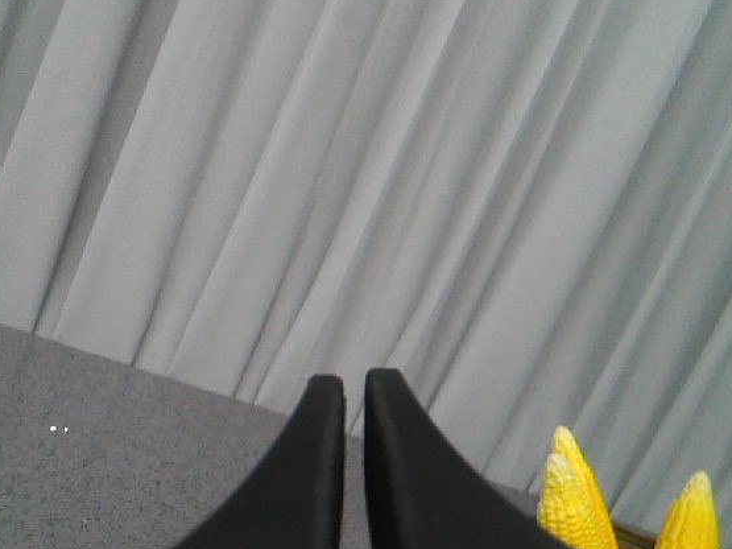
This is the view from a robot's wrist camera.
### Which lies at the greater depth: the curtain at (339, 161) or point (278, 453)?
The curtain at (339, 161).

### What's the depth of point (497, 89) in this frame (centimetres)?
78.7 cm.

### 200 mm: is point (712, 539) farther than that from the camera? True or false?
True.

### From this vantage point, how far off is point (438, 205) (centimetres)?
81.7 cm.

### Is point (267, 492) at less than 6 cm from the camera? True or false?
False.

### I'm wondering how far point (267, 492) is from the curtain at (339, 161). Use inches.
28.8 in.

